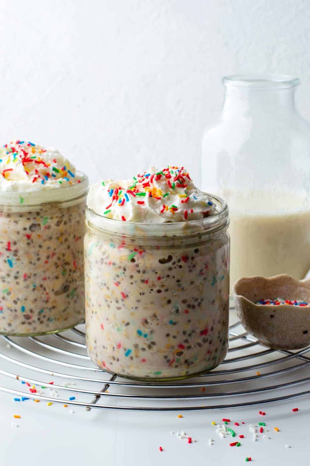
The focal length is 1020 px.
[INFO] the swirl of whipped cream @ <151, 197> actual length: 7.3 cm
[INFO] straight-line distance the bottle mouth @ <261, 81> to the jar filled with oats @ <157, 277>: 22.2 cm
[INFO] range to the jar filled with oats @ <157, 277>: 59.4 cm
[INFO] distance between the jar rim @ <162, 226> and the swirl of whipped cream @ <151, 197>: 2.3 cm
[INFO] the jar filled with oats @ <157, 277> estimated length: 12.3 cm
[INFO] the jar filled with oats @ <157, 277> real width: 8.4 cm
